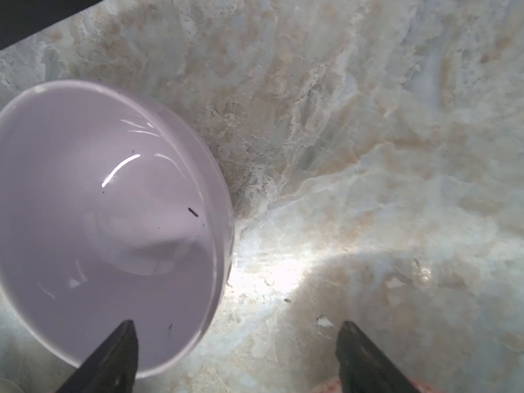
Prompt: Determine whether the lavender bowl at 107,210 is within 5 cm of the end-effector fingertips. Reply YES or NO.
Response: NO

